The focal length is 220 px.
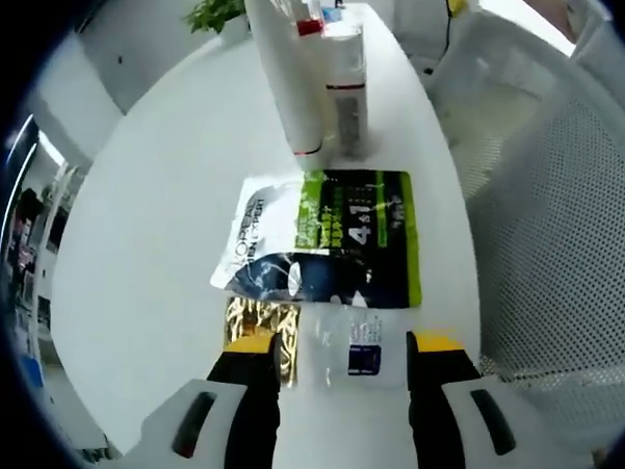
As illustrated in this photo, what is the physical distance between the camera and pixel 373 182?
18.1cm

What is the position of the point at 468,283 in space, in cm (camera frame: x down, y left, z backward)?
(3.7, -11.8, -13.4)

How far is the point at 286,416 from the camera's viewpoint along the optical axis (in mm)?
123

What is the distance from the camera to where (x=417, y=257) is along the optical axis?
15.1 cm

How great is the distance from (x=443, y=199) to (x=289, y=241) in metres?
0.137

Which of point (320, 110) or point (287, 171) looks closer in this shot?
point (320, 110)

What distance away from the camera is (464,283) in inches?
5.32

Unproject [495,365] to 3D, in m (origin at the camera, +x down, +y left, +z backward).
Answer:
(0.103, -0.139, -0.103)

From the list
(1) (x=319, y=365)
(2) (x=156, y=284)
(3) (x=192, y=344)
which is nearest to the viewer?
(1) (x=319, y=365)

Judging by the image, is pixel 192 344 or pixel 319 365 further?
pixel 192 344

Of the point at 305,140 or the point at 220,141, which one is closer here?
the point at 305,140

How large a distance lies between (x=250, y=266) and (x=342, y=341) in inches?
3.66

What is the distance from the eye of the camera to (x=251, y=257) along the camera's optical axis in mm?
179

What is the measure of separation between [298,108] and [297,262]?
0.368ft

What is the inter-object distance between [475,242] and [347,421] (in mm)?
176

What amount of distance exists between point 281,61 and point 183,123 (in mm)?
347

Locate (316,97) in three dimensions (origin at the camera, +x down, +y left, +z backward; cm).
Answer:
(-9.6, -0.1, -13.3)

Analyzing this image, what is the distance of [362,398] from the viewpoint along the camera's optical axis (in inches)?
4.69

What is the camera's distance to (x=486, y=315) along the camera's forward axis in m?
0.125

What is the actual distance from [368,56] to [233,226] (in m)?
0.391

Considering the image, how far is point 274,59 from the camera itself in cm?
9.5

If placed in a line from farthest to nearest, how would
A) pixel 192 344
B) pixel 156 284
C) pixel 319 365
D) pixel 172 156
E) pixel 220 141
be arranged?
1. pixel 172 156
2. pixel 220 141
3. pixel 156 284
4. pixel 192 344
5. pixel 319 365

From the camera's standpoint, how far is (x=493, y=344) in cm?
11.2
